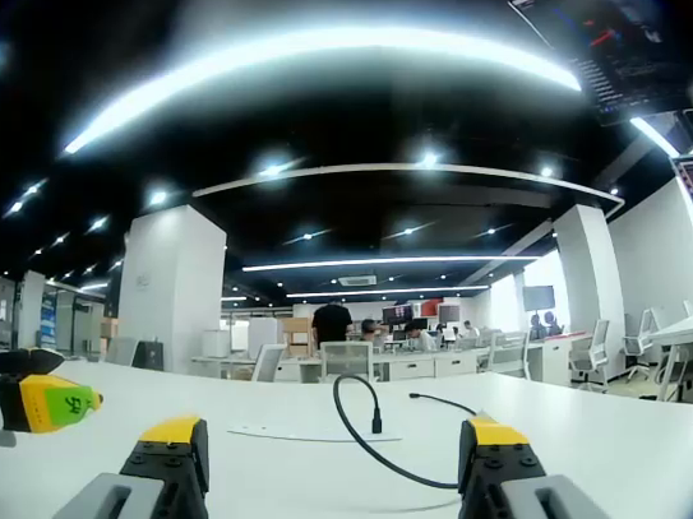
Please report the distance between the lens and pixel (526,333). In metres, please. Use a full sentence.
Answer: The estimated depth of pixel (526,333) from the camera is 2.112 m.
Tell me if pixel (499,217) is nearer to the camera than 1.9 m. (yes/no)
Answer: no
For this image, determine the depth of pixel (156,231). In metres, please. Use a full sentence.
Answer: From the lens, pixel (156,231) is about 2.648 m away.
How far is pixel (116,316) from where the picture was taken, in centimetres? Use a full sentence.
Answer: Pixel (116,316) has a depth from the camera of 243.1 cm.
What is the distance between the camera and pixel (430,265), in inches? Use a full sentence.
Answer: Pixel (430,265) lies at roughly 215.2 in from the camera.
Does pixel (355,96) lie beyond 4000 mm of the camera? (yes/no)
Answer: no
